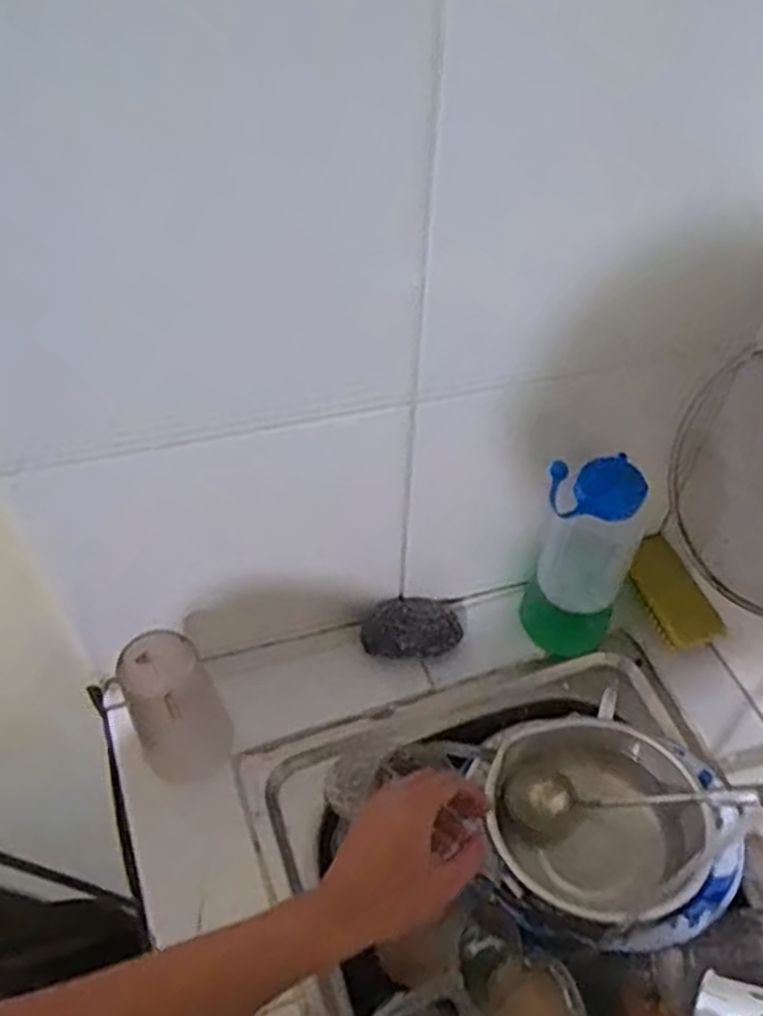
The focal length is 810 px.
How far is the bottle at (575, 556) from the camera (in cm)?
76.9
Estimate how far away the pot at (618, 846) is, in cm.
72.0
